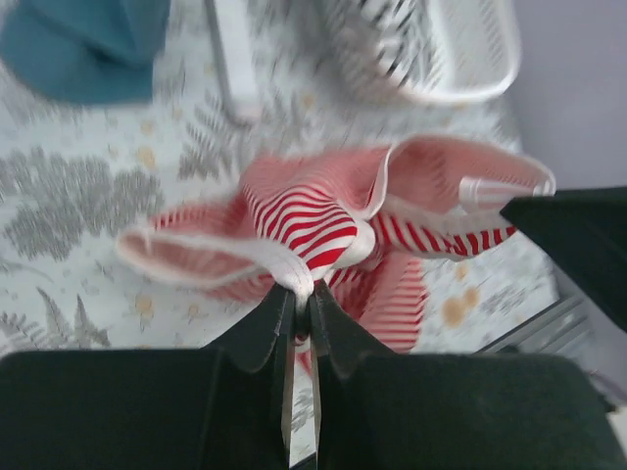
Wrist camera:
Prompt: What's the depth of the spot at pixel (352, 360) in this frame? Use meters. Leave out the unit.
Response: 0.072

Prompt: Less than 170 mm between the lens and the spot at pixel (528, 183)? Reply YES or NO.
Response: NO

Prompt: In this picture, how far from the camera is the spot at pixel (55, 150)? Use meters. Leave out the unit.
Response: 0.306

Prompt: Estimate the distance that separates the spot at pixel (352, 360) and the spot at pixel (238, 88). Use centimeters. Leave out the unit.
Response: 34.4

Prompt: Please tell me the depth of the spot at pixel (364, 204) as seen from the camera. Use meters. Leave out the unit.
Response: 0.187

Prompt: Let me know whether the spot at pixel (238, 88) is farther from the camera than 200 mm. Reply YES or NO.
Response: YES

